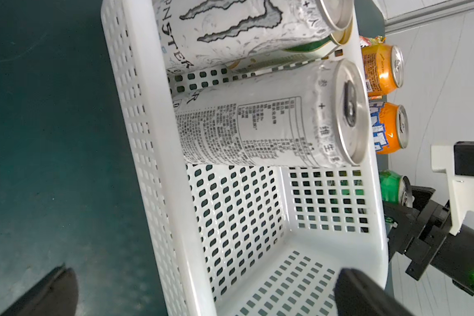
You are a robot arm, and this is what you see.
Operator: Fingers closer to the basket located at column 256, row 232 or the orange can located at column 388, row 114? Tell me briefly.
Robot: The closer one is the basket.
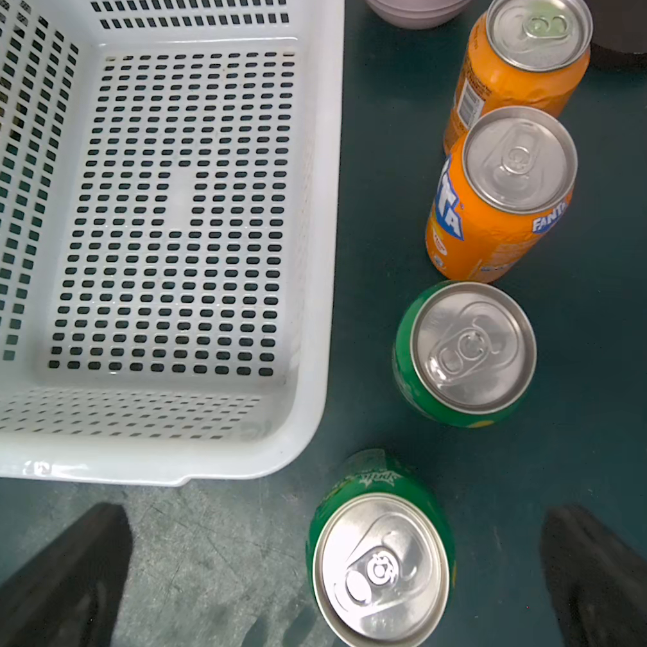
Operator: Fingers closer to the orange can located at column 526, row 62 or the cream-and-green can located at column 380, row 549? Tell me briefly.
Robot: The closer one is the cream-and-green can.
